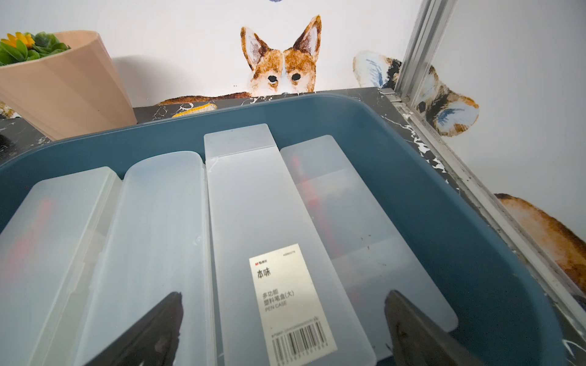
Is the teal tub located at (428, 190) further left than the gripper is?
No
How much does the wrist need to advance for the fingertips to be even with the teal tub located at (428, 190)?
The forward offset of the teal tub located at (428, 190) from the gripper's fingertips along the gripper's pointing direction is 0.069 metres.
